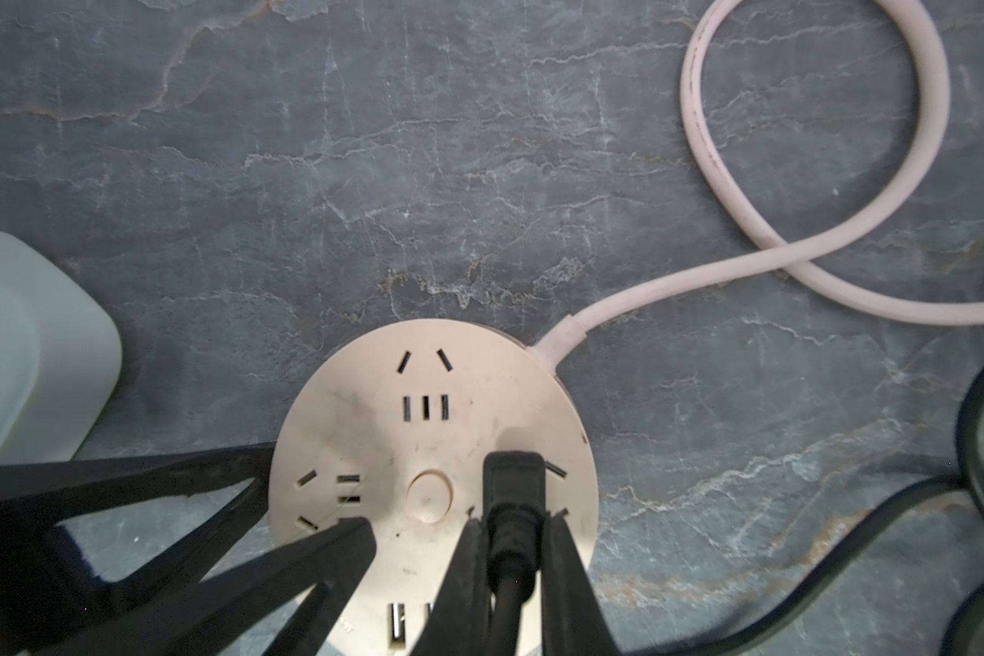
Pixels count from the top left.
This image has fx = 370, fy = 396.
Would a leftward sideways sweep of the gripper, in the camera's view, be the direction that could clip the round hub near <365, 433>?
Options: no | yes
yes

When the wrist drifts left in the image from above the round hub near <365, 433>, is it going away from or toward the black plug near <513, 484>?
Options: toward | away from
away from

